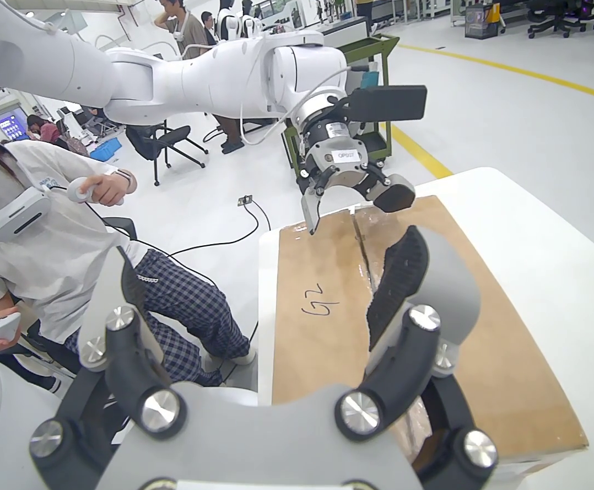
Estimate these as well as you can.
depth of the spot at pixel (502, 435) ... 0.197 m
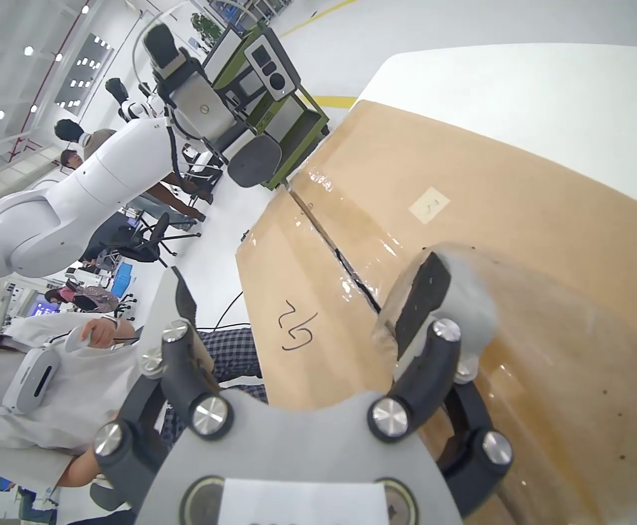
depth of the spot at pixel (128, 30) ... 4.089 m
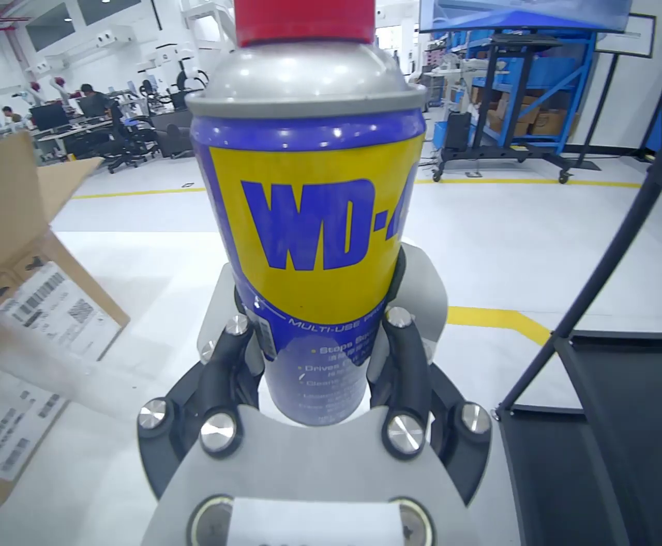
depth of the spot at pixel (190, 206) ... 2.217 m
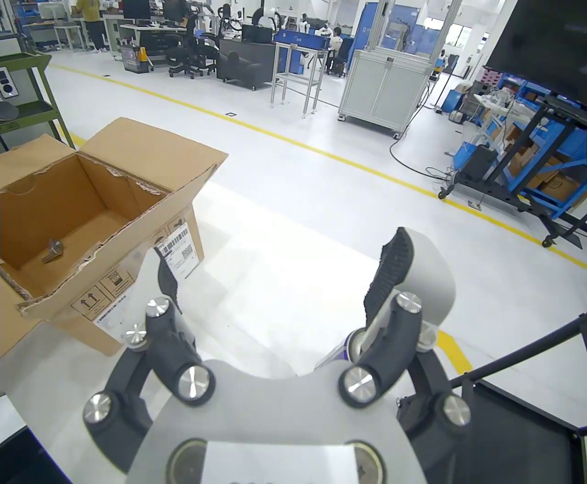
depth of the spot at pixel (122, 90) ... 2.819 m
